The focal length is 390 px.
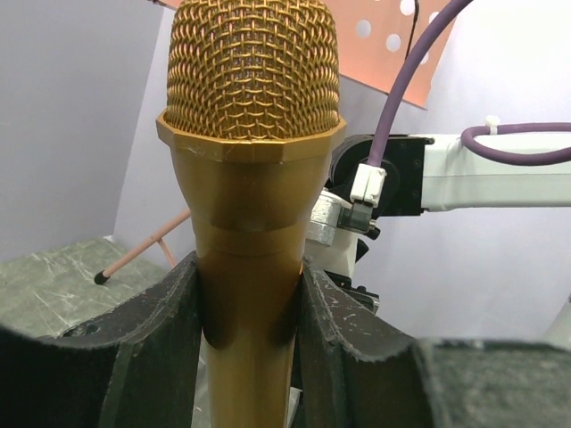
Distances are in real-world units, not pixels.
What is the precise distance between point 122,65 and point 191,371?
0.73 metres

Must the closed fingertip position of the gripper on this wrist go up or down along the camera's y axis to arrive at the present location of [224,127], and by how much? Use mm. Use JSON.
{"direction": "up", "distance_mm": 38}

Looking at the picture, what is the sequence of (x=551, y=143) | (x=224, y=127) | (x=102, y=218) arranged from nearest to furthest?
1. (x=224, y=127)
2. (x=551, y=143)
3. (x=102, y=218)

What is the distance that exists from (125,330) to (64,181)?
2.364 feet

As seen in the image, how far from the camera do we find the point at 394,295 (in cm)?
68.7

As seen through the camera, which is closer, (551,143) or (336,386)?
(336,386)

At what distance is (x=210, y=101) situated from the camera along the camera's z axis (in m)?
0.09

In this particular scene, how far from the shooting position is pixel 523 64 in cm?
56.2

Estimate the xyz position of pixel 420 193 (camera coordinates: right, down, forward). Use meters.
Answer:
(0.098, -0.015, 0.285)

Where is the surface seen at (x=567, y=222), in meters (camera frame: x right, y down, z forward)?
(0.425, 0.013, 0.591)

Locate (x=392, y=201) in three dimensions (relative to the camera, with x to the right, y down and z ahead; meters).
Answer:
(0.077, -0.009, 0.285)

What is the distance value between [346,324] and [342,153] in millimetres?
207

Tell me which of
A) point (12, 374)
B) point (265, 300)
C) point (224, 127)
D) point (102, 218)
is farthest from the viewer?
point (102, 218)

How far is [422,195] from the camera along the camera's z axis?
0.29m

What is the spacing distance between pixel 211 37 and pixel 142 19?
2.471 ft

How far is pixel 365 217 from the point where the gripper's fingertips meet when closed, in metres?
0.07

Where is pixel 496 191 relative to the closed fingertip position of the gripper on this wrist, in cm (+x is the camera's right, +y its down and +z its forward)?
(16.8, -3.5, 14.1)

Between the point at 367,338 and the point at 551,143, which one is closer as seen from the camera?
the point at 367,338

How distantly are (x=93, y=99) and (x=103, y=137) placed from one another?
8.2 centimetres

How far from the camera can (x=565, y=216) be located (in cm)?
59.1

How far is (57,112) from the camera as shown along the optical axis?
622mm

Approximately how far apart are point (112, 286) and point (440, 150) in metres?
0.59

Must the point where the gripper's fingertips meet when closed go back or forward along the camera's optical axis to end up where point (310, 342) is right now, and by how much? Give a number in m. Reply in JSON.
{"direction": "back", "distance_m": 0.045}

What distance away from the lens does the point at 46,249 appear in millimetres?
697

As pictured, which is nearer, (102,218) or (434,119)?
(434,119)

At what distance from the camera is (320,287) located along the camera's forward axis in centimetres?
10.7

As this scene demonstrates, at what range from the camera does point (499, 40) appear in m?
0.57
